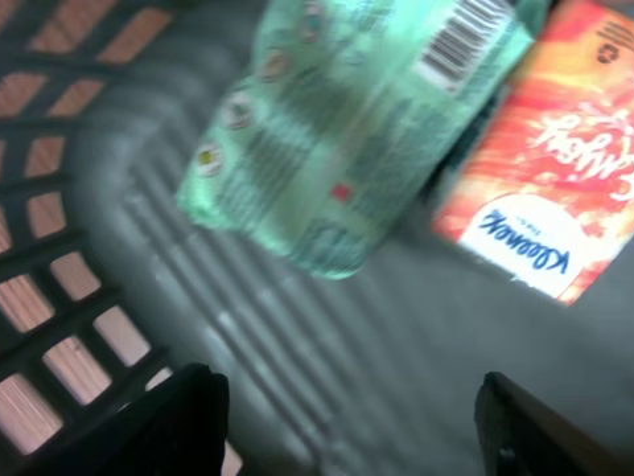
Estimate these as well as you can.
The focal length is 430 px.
<question>With x increasing to the right across the image, is the x-coordinate of the orange packet @ (620, 106) greater than that of the white-and-green package?
Options: no | yes</question>
<answer>yes</answer>
<question>A vertical line sweeps across the photo from right to left. Which does it reach last, the white-and-green package or the orange packet @ (620, 106)?
Options: the white-and-green package | the orange packet</question>
<answer>the white-and-green package</answer>
